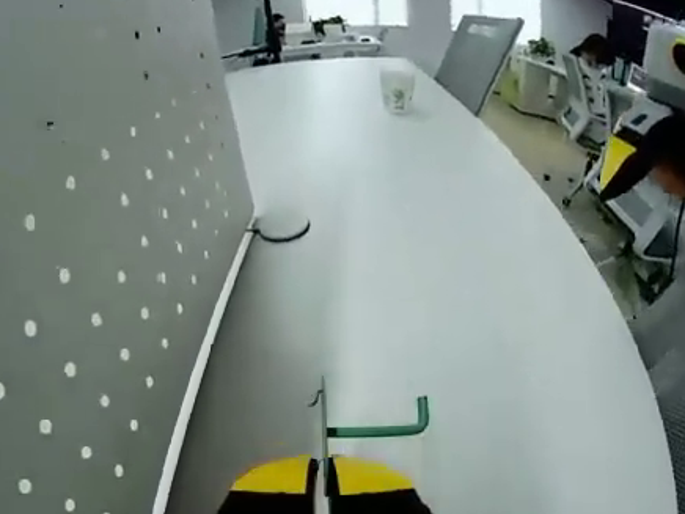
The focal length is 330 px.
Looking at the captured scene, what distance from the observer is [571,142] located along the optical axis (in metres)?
2.88

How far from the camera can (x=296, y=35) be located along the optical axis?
3044 millimetres

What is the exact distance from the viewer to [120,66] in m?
0.11

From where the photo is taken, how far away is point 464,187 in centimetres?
38.3

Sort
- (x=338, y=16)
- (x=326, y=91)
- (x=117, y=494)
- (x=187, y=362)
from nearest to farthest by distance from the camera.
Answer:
(x=117, y=494) → (x=187, y=362) → (x=326, y=91) → (x=338, y=16)

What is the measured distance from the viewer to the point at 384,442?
0.545 feet

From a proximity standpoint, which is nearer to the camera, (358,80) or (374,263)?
(374,263)

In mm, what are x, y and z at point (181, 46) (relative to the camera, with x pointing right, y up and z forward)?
(-99, 143, 167)

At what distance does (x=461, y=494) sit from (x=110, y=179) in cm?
23.7

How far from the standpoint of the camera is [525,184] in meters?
0.40

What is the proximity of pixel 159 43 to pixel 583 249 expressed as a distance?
16.17 inches

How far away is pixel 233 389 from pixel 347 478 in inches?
5.44

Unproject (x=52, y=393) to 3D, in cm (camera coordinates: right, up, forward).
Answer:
(-10.5, -4.6, 7.8)

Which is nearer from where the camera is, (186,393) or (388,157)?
(186,393)

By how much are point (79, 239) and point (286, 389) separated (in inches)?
5.84

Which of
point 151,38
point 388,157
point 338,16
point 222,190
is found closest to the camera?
point 151,38

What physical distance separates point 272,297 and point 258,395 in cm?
8.5

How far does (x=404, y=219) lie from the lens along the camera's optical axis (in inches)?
13.02

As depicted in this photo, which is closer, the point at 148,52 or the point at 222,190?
the point at 148,52

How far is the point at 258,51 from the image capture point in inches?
63.25

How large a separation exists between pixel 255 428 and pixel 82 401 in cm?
10.7

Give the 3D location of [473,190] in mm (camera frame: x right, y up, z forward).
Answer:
(159, 83, 377)

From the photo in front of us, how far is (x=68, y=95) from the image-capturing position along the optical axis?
86 millimetres
